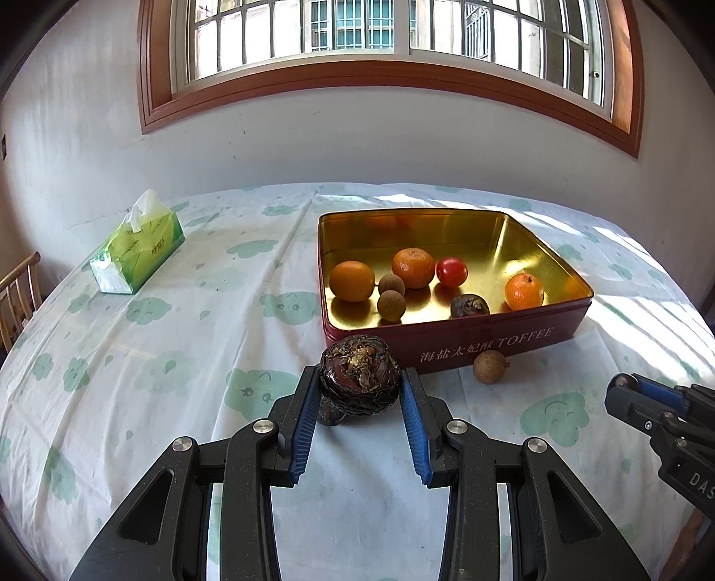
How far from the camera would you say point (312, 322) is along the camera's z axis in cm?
22.8

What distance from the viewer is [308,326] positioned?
225 mm

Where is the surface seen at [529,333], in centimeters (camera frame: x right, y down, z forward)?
(13.0, 2.4, 18.1)

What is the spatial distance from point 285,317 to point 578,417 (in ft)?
0.842

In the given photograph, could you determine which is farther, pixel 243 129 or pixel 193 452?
pixel 243 129

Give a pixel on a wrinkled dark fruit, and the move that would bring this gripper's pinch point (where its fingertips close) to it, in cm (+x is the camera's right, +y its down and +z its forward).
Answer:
[360,382], offset (0.1, -0.3, -2.4)

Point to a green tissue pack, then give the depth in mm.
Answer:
[139, 247], 264 mm

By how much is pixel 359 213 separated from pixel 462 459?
0.865ft

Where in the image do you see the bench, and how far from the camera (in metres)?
[179, 358], 0.193 metres

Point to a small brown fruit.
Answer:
[490, 367]

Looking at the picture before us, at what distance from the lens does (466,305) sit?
0.213 metres

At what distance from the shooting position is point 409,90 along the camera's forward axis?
1.580ft

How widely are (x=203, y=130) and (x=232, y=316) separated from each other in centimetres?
65.2

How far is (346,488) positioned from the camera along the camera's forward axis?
0.128 metres

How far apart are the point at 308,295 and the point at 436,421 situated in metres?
0.193

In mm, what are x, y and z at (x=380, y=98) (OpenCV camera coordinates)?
(47, -468, 501)

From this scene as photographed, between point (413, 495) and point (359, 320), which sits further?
point (359, 320)

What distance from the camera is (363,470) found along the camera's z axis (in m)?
0.136

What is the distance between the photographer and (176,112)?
0.496 metres

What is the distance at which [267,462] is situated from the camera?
67 mm

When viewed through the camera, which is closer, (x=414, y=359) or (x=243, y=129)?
(x=414, y=359)
